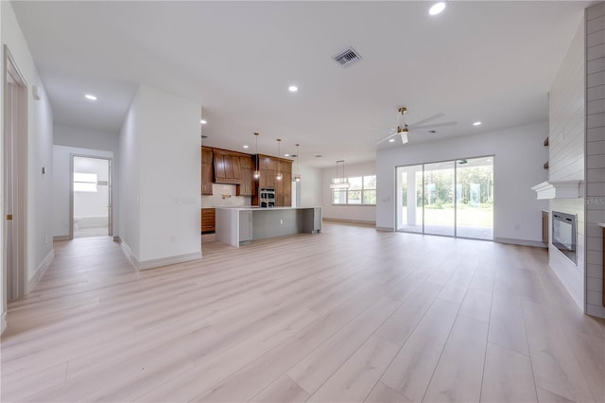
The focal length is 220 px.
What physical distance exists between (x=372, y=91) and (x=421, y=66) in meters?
0.80

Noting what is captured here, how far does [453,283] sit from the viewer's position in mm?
2910

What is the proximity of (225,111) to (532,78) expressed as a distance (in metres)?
5.14

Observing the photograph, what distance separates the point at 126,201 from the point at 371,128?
584cm

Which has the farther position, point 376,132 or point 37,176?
point 376,132

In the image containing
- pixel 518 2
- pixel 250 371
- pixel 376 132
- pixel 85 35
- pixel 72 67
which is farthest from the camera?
pixel 376 132

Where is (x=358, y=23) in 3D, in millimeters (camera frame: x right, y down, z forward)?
(567, -1795, 2260)

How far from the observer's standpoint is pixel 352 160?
33.4 feet

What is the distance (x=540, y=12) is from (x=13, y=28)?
5.13 meters

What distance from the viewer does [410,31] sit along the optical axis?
2.38m

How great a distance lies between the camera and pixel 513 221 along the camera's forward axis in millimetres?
5535

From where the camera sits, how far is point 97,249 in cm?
491

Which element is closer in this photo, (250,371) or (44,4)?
(250,371)

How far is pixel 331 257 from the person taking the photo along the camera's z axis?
4.18 m

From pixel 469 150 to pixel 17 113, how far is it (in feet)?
28.3

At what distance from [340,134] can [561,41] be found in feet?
13.6

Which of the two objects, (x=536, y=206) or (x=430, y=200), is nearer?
(x=536, y=206)

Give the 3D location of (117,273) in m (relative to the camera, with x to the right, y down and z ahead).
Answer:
(-2.72, 1.06, 3.30)

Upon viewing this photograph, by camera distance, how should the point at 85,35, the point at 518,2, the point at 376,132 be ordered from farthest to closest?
1. the point at 376,132
2. the point at 85,35
3. the point at 518,2

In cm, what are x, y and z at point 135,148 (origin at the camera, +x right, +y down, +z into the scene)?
(-283, -89, 380)

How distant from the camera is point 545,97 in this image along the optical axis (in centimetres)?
397

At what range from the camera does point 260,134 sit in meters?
6.24

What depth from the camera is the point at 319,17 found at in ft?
7.18
